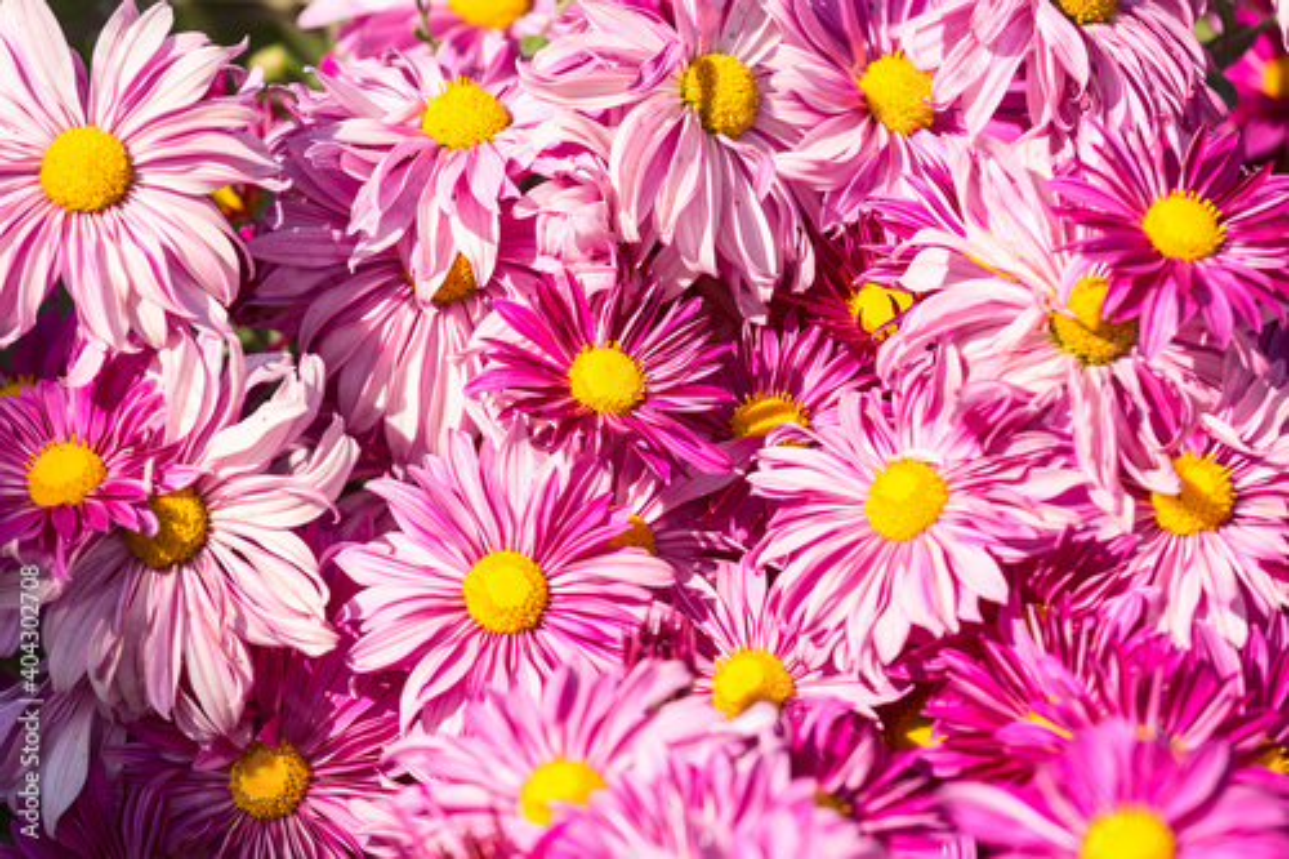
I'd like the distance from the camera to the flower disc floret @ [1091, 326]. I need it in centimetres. Its depth is about 38.4 centimetres.
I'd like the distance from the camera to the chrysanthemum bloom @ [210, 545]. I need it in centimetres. Its depth is about 40.2 centimetres.
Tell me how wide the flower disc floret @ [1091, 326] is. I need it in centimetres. Around 1.4 centimetres across.
